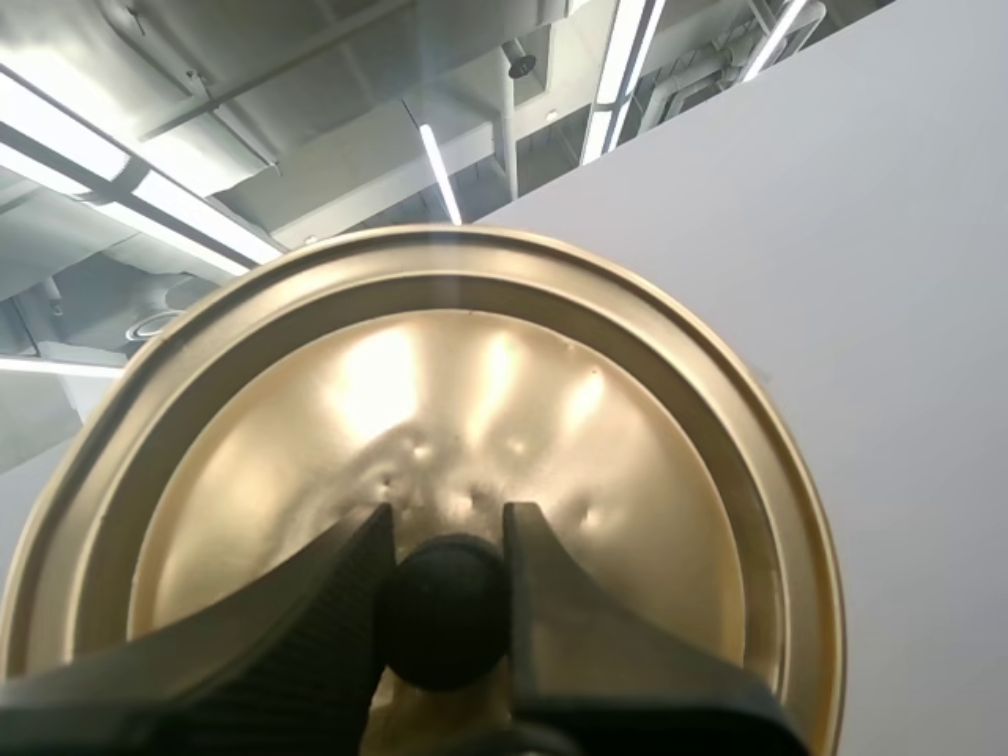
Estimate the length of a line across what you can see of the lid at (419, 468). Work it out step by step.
Real span ≈ 15.7 cm
Opposite edges: (81, 436), (818, 506)
Span in pixels = √((818 − 81)² + (506 − 436)²) = 740 px
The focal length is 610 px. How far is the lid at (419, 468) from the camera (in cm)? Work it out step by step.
Distance from the camera = focal length × real span / span in pixels = 610 × 15.7 / 740 = 12.9 cm
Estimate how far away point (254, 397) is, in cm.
14.1
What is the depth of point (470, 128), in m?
3.424
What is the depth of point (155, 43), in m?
1.581
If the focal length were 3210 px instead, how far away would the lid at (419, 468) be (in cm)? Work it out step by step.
Distance from the camera = focal length × real span / span in pixels = 3210 × 15.7 / 740 = 68.1 cm
